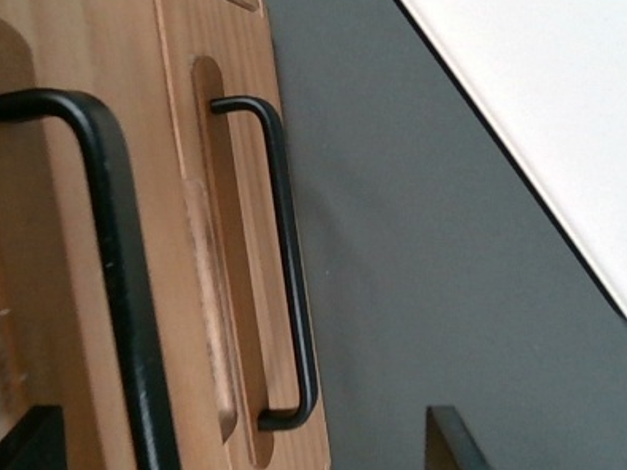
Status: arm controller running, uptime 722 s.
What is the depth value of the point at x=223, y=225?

29.6cm

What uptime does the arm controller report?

722 s

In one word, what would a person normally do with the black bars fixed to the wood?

Pull

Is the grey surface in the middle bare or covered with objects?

The grey surface is mostly bare.

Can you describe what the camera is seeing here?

Wooden fronts with black bar handles are on the left, seen close up and at a tilt. A plain dark grey surface fills the middle, and a white area with a dark edge cuts across the upper right. Dark shapes that look like gripper fingers show at the bottom edge.

